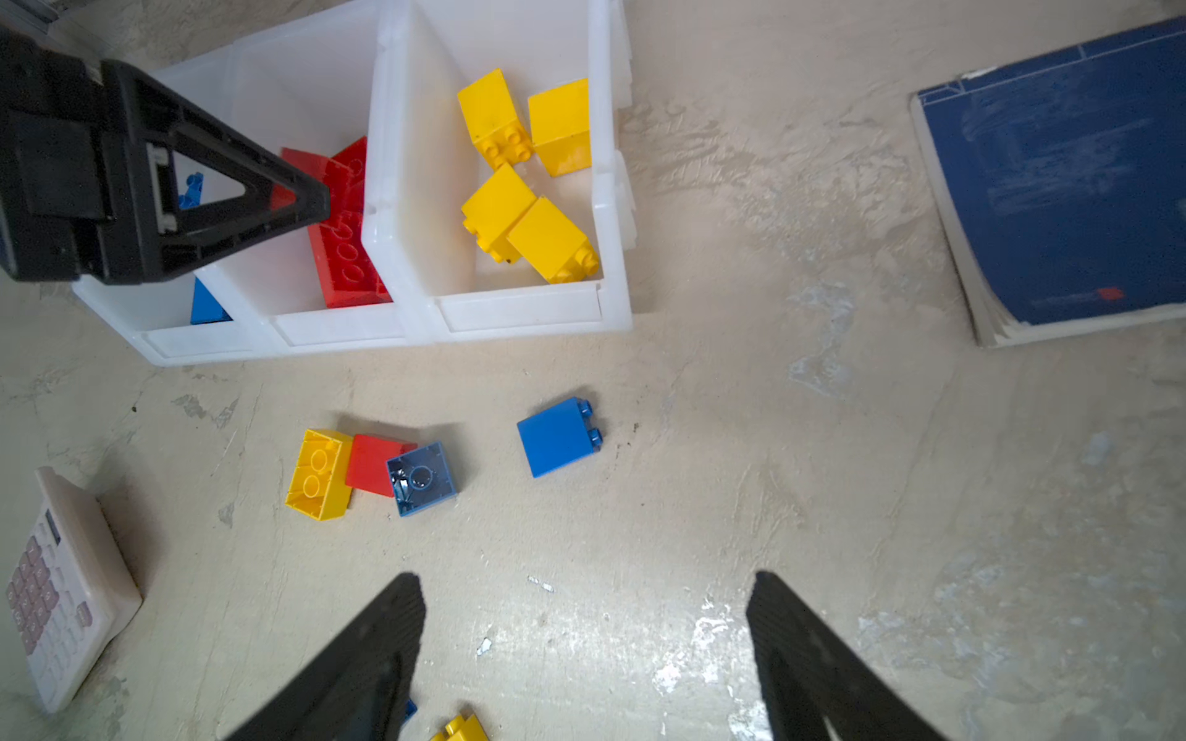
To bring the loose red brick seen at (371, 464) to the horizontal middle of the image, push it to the right.
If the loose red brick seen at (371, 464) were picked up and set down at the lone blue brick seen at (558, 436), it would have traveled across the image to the right.
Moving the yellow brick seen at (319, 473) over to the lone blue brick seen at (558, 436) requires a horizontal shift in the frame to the right.
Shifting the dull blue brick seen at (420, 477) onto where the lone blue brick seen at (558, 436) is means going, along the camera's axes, 3.2 inches to the right, 1.0 inches up and 0.4 inches back.
